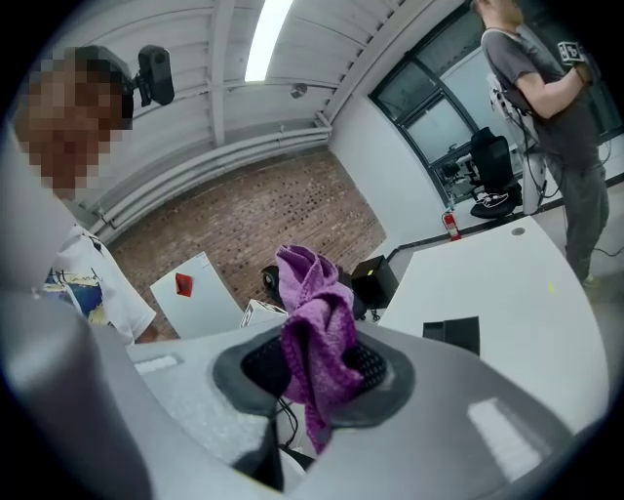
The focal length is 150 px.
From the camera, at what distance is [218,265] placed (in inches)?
55.71

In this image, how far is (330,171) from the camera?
2.362 metres

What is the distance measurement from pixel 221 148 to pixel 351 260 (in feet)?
7.187

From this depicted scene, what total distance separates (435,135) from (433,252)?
2.003 meters

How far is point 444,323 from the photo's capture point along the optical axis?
0.216 m

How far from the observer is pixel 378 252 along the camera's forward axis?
7.871 feet

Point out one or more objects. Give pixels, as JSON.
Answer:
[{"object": "purple cloth", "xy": [314, 323]}]

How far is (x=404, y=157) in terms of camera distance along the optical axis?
1.677 meters

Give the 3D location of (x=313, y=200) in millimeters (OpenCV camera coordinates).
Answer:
(-70, -685, 2100)

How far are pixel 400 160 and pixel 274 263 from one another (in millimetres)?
2174

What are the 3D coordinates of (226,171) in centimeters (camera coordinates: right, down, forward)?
(-118.1, -98.1, 160.2)

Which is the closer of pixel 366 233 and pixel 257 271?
pixel 257 271

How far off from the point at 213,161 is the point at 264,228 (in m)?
0.991

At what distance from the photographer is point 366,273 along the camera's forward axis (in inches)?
58.83

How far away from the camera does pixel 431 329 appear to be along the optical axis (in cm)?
23.0

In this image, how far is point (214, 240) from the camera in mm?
1443

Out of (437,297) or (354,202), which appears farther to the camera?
(354,202)

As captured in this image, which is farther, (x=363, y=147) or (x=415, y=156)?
(x=363, y=147)
